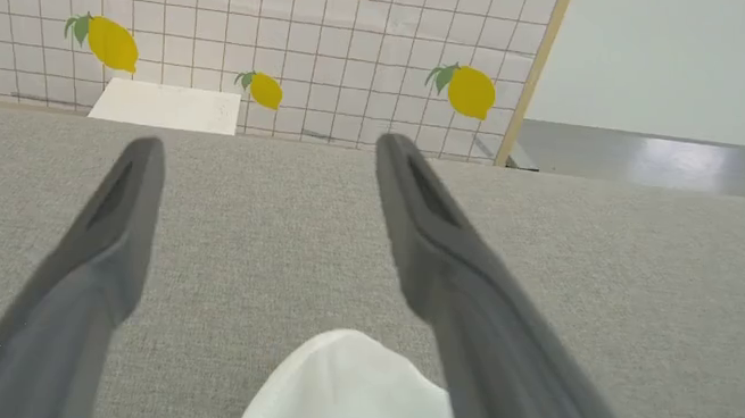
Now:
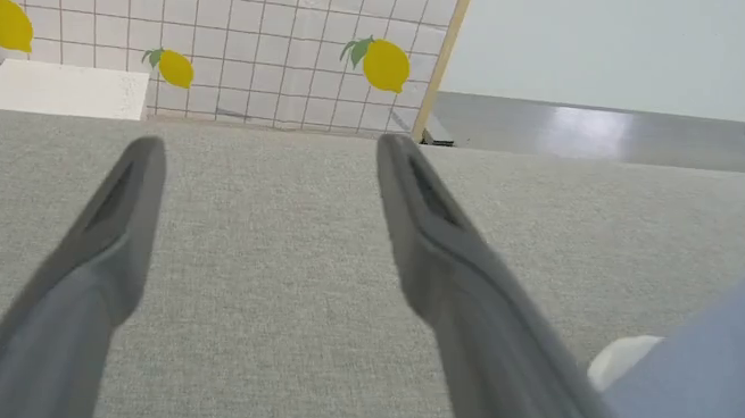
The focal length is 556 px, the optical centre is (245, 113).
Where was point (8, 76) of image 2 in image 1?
[114, 94]
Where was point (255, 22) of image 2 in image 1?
[343, 47]
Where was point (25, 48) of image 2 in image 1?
[130, 68]
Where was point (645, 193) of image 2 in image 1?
[743, 224]
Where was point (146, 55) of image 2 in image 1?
[239, 77]
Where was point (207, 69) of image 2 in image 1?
[295, 92]
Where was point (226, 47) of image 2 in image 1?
[315, 71]
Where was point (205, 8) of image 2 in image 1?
[296, 34]
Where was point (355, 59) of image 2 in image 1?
[440, 85]
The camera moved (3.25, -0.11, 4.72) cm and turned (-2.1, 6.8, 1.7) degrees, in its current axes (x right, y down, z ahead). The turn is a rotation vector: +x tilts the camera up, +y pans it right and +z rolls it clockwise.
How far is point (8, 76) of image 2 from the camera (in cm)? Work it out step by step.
Match in image 1: (114, 94)
Lens distortion: small
Without the rotation = (114, 94) rotated by (2.1, -6.8, -1.7) degrees = (41, 78)
Shift in x = 41 - 8 = 33 px
Pixels from centre = 41 - 245 = -204 px
Depth = (focal length × move right - pixels from centre × move ahead) / shift = (556 × 3.25 - (-204) × 4.72) / 33 = (1807 - (-962.88)) / 33 = 2769.88 / 33 = 83.9 cm
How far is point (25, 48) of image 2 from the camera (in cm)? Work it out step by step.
Match in image 1: (130, 68)
Lens distortion: small
Without the rotation = (130, 68) rotated by (2.1, -6.8, -1.7) degrees = (57, 50)
Shift in x = 57 - 25 = 32 px
Pixels from centre = 57 - 245 = -188 px
Depth = (focal length × move right - pixels from centre × move ahead) / shift = (556 × 3.25 - (-188) × 4.72) / 32 = (1807 - (-887.36)) / 32 = 2694.36 / 32 = 84.2 cm
